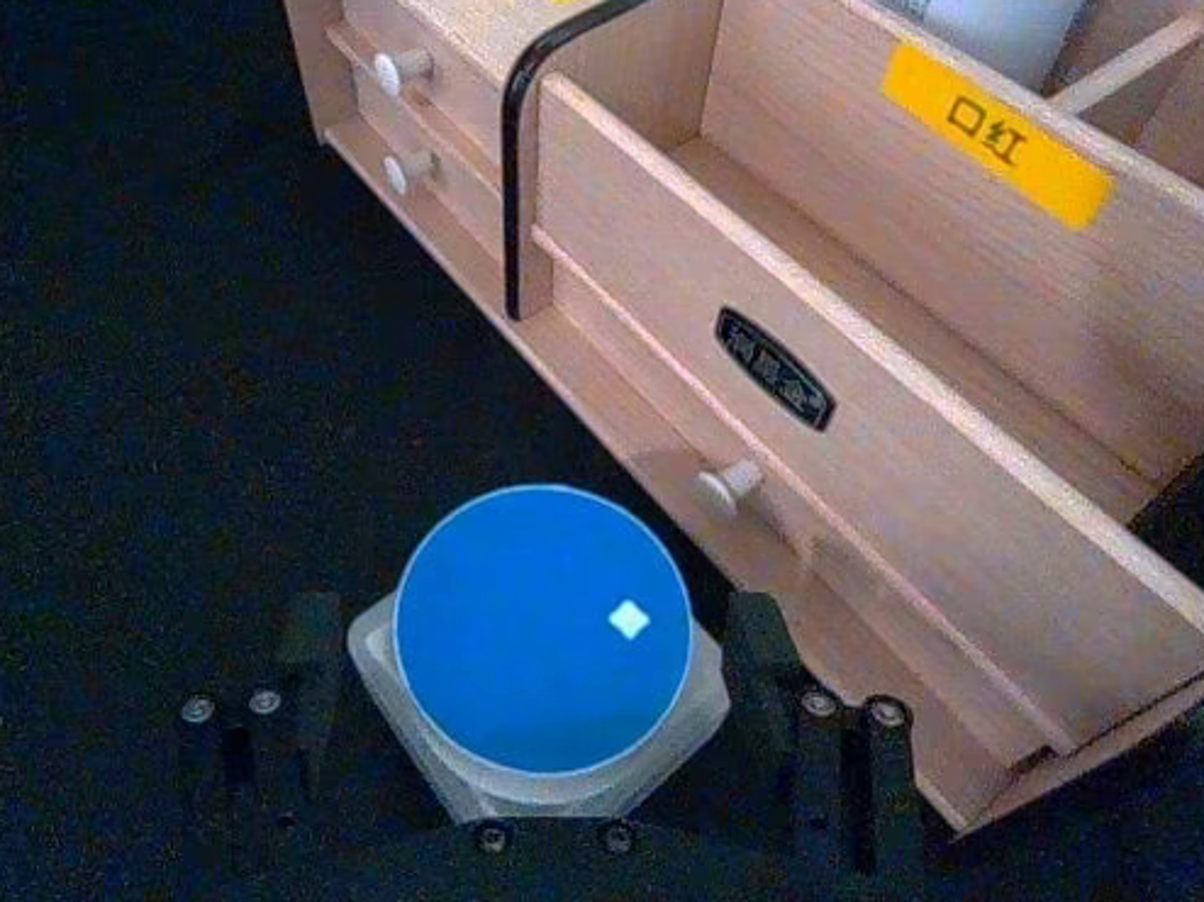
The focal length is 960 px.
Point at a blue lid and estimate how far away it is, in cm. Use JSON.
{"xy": [547, 625], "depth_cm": 17.0}
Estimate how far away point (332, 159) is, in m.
0.328
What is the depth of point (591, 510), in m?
0.184
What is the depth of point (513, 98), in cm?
21.6
